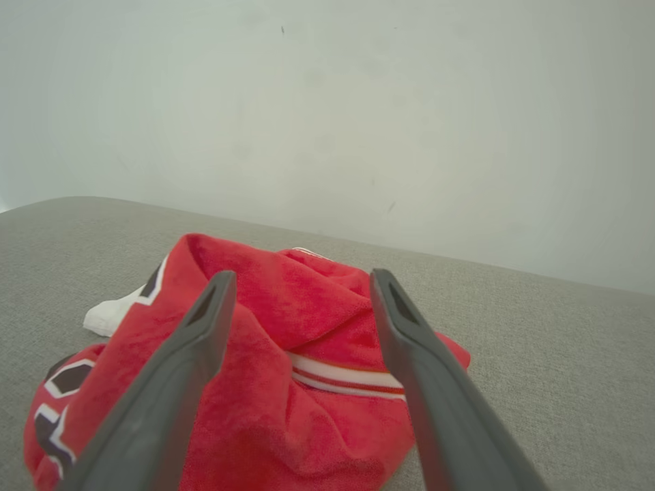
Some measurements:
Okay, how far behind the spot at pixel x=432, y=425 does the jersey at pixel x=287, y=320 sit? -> 8.2 centimetres
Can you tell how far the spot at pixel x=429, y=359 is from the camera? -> 7.6 centimetres
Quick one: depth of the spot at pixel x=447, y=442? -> 5.9 centimetres
